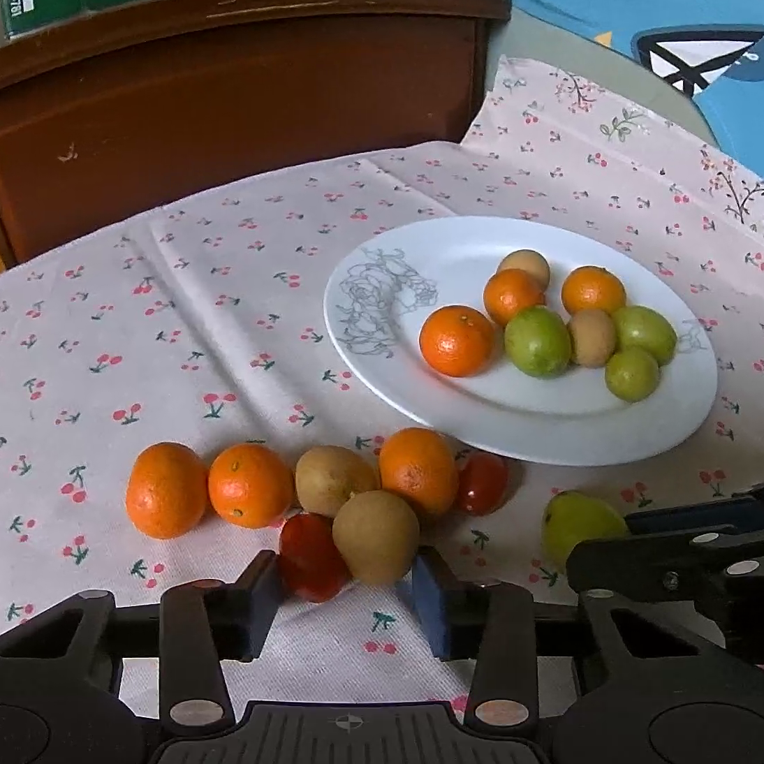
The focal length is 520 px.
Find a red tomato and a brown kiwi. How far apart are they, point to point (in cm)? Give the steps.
Red tomato: pixel (311, 556), depth: about 15.0 cm
Brown kiwi: pixel (376, 535), depth: about 14.5 cm
Gap in the image plane: about 2.0 cm
Depth gap = 15.0 - 14.5 = 0.5 cm
Distance = sqrt(gap in the image plane^2 + depth gap^2) = sqrt(2.0^2 + 0.5^2) = 2.1 cm
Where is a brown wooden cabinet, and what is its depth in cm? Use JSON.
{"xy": [225, 114], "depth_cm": 32.7}
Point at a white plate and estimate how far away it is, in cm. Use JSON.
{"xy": [692, 407], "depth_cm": 19.4}
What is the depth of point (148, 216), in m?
0.337
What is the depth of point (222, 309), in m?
0.262
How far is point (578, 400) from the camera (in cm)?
21.0
